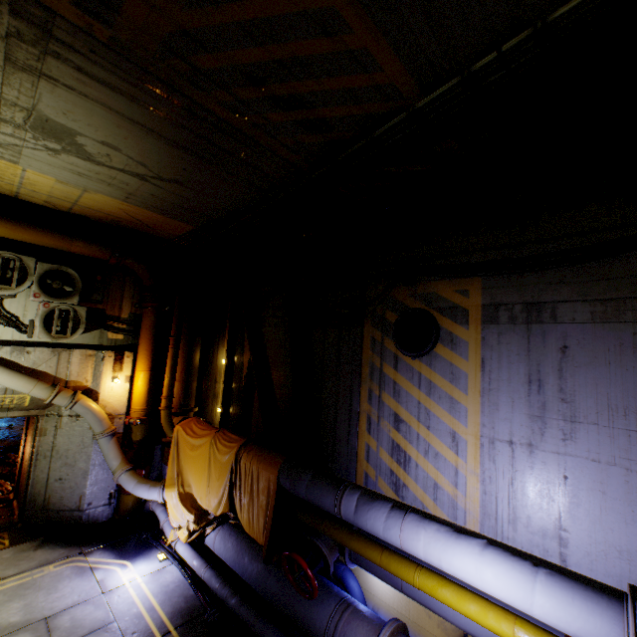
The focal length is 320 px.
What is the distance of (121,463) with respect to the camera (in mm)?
7320

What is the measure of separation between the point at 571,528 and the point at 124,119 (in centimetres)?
746

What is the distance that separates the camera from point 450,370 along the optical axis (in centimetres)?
490

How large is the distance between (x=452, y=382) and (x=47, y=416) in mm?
8843

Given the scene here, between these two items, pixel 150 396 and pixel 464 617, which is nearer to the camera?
pixel 464 617

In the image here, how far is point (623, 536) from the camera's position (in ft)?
11.3

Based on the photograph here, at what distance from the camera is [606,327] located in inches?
147

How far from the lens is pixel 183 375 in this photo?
863 cm

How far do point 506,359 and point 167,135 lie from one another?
18.4 feet

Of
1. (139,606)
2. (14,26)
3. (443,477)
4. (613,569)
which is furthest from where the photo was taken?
(139,606)

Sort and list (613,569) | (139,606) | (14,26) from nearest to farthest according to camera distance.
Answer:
(14,26)
(613,569)
(139,606)

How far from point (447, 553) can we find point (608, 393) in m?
2.58

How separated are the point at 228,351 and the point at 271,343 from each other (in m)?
1.58

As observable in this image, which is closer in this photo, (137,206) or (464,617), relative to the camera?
(464,617)

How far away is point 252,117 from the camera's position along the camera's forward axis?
396cm

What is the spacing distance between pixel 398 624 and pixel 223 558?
349 cm

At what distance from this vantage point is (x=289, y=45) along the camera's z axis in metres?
2.99

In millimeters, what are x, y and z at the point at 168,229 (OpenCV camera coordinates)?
(-3755, -2233, 7984)

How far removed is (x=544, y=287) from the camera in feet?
13.8

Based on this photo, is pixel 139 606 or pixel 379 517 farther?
pixel 139 606

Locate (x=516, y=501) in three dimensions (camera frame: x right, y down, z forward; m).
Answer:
(2.56, 2.37, 4.12)

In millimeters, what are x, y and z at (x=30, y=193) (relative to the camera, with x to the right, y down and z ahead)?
(-5863, -2542, 6480)

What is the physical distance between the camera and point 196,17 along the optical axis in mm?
2789
